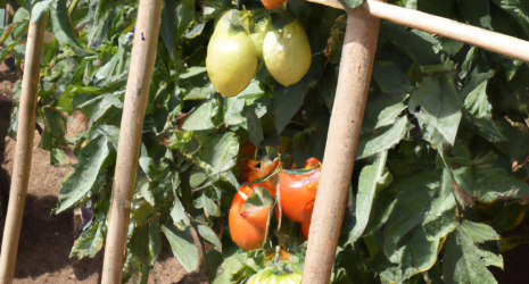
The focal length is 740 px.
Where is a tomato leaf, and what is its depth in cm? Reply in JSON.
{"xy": [368, 193], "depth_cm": 68.2}
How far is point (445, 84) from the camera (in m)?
0.68
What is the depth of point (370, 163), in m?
0.71
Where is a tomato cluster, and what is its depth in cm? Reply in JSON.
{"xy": [255, 48], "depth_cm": 69.5}
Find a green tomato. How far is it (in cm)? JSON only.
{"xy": [230, 60], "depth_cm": 67.9}
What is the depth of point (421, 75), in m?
0.69
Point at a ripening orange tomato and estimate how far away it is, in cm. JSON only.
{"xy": [247, 220], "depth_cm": 75.0}
